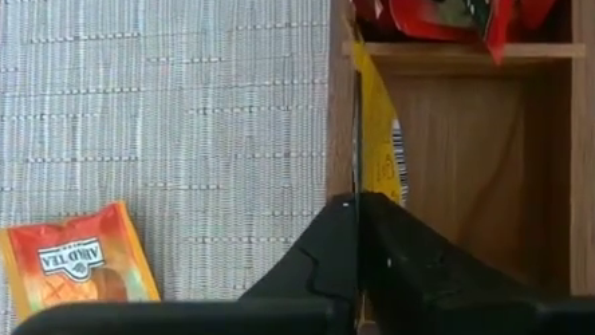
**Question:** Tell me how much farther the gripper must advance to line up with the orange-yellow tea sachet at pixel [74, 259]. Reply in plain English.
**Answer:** The axial distance from the jaws to the orange-yellow tea sachet at pixel [74, 259] is 5.6 centimetres.

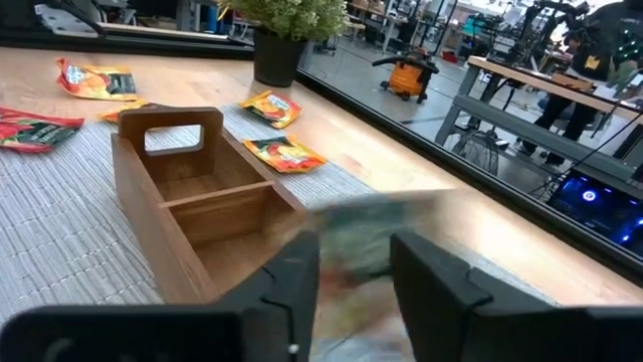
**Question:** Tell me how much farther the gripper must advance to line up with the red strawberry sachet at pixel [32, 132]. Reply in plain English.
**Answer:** The axial distance from the jaws to the red strawberry sachet at pixel [32, 132] is 16.3 centimetres.

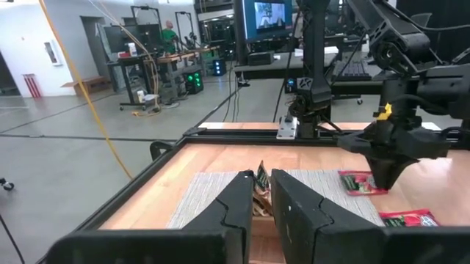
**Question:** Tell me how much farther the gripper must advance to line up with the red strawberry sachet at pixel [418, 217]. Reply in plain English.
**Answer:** The axial distance from the jaws to the red strawberry sachet at pixel [418, 217] is 20.9 centimetres.

